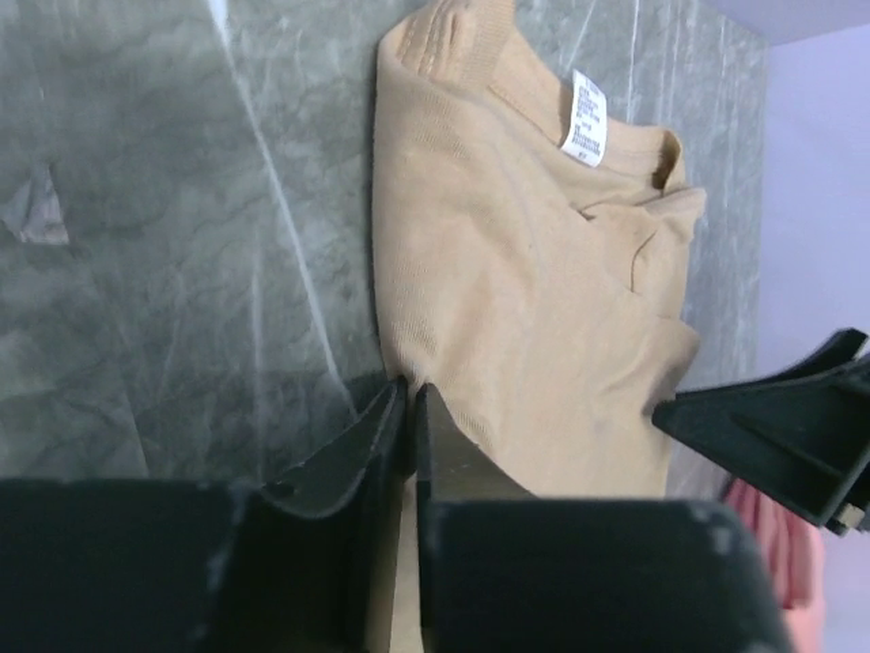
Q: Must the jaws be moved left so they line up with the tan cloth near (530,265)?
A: No
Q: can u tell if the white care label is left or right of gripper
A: right
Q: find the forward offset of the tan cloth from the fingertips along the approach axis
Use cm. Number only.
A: 4.5
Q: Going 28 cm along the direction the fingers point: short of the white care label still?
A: No
